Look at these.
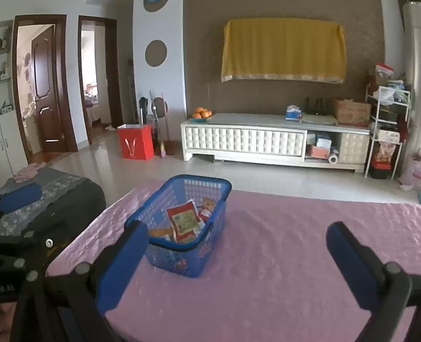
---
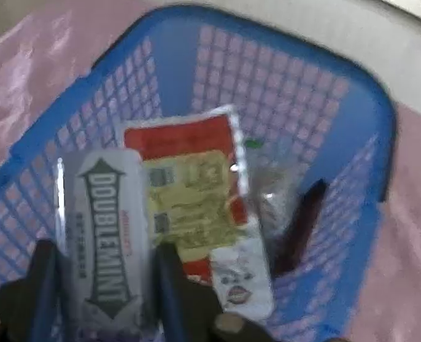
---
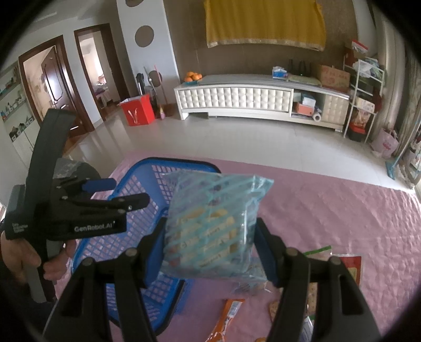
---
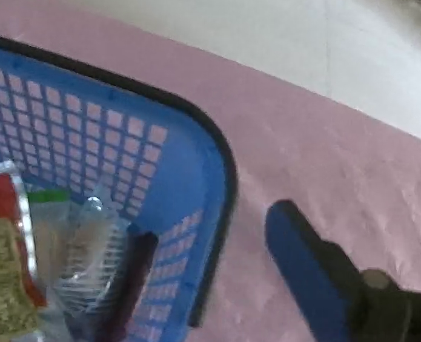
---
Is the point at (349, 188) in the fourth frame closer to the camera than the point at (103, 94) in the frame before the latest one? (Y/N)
Y
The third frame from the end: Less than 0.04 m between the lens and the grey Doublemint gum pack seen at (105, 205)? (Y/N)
N
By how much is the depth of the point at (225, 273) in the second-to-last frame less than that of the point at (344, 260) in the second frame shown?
0.08 m
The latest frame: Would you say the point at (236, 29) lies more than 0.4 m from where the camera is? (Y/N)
Y
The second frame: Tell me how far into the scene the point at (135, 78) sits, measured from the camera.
~0.25 m
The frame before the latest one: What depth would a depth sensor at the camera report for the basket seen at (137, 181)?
~0.29 m
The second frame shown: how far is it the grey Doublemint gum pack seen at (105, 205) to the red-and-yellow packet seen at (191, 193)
~0.14 m
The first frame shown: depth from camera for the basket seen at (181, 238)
~0.48 m
